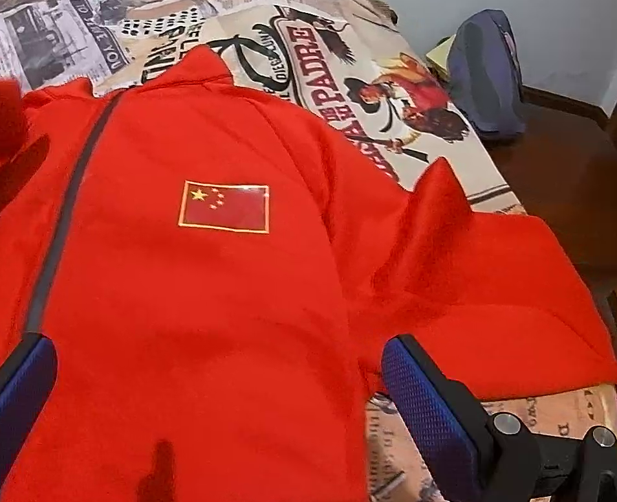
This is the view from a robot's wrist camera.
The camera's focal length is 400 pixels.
> Find a bed and give the pixel.
(357, 59)
> What is the depth value of the spot at (494, 196)?
36.0 centimetres
> Distance of the spot at (72, 203) from camera < 50 centimetres?
Yep
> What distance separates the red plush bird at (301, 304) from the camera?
I can't see the red plush bird here.
> Where along the depth axis is the red jacket at (176, 293), counting from the camera?
21.9 centimetres
